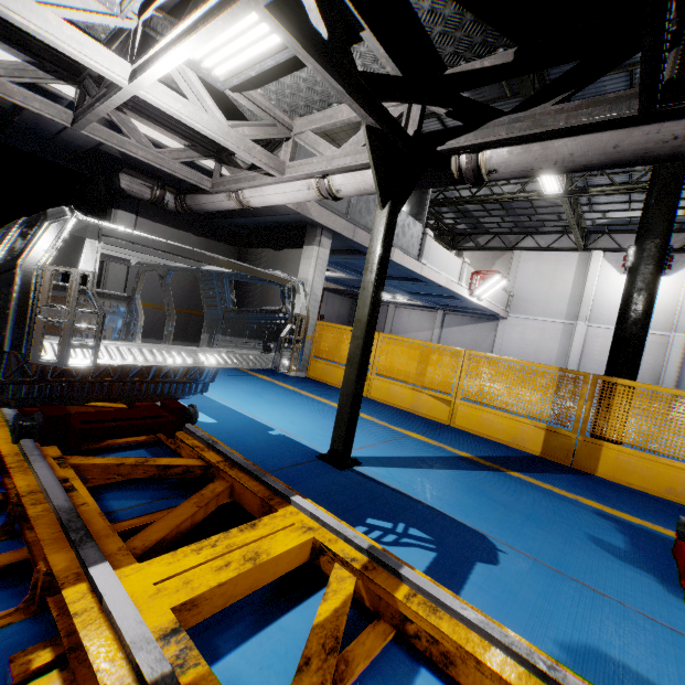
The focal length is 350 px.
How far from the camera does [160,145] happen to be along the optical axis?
5.70 metres

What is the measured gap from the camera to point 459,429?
660 centimetres

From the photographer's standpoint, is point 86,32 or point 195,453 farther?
point 86,32

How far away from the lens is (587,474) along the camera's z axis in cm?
526

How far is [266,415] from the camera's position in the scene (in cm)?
517

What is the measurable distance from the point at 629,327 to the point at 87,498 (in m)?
7.53

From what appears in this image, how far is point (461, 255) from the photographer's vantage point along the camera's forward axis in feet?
78.8

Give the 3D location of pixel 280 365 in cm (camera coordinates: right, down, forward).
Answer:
(-50, 19, 286)

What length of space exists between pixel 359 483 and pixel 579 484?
10.9 ft

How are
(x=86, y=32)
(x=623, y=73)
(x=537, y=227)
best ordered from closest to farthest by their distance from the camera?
(x=86, y=32)
(x=623, y=73)
(x=537, y=227)

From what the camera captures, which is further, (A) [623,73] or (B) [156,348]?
(A) [623,73]

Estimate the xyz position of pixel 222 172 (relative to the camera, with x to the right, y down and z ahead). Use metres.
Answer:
(-2.18, -3.08, 6.41)

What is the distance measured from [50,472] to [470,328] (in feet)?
77.0

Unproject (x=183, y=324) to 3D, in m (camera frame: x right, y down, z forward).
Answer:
(-4.69, -0.52, 10.46)

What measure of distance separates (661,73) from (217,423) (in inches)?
201

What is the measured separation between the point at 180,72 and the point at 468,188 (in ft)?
52.5

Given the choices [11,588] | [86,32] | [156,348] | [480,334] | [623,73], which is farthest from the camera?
[480,334]

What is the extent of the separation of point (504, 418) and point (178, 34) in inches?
259

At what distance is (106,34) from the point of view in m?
3.98

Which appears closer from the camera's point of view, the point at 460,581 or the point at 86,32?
the point at 460,581

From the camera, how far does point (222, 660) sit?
151 cm

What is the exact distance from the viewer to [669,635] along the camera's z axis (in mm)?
2171

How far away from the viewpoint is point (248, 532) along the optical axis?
2.05 meters
